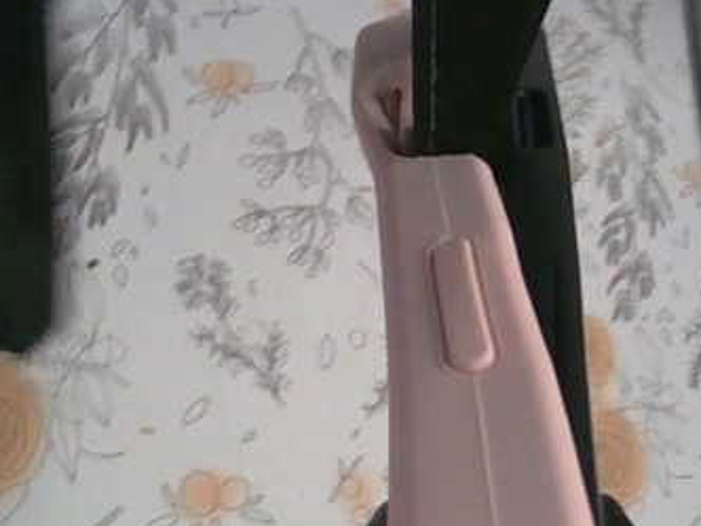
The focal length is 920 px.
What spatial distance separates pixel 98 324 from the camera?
0.936 feet

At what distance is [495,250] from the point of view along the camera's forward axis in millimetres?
78

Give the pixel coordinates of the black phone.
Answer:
(550, 216)

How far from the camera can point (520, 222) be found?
0.303ft

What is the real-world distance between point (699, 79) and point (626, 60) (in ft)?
0.134

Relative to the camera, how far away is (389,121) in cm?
10.1

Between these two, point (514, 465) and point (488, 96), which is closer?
point (514, 465)

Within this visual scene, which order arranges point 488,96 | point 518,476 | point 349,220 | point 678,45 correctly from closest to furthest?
point 518,476 → point 488,96 → point 349,220 → point 678,45

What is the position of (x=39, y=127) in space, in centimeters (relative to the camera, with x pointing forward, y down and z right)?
(13.0, -1.9, -4.2)

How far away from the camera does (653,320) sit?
350 mm

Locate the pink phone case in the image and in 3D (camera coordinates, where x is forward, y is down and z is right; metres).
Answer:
[486, 406], at (0.066, 0.010, 0.010)

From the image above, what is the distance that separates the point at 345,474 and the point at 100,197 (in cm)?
11.5

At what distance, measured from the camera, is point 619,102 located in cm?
37.8

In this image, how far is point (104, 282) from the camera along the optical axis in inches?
11.40

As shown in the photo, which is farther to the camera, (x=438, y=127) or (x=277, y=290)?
(x=277, y=290)

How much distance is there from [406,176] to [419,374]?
2.6cm

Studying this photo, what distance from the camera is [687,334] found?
35.3 centimetres

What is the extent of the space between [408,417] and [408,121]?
0.135 feet

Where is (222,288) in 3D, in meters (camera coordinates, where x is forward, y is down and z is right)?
(0.300, 0.008, -0.039)
